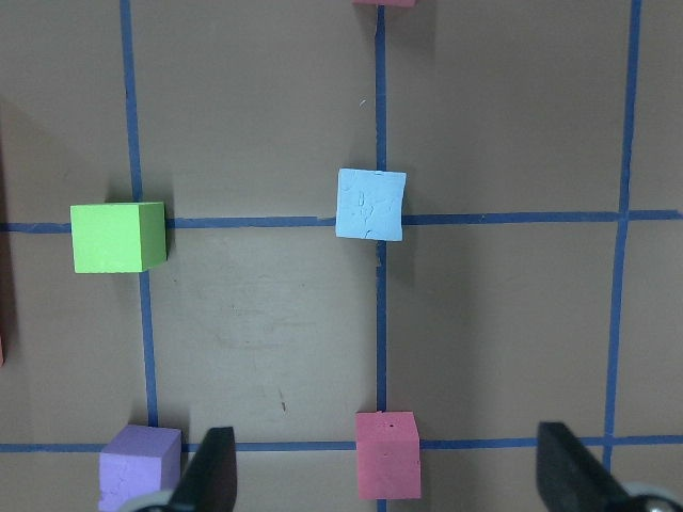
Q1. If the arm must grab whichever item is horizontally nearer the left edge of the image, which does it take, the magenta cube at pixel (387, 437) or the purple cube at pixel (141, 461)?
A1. the purple cube

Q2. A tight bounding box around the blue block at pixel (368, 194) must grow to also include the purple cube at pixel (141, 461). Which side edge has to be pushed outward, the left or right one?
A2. left

